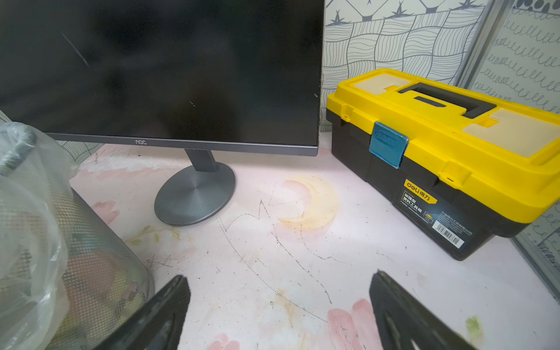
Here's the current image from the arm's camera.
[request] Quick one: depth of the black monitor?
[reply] 25.0 centimeters.
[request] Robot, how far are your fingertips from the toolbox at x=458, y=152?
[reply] 29.0 centimeters.
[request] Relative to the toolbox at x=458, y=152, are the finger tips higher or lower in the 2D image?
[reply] Lower.
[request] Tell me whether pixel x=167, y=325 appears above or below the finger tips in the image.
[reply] Below.
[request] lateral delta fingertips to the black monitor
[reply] Left: 10.2 centimeters.
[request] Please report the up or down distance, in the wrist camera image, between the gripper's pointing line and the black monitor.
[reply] Up: 7.8 centimeters.
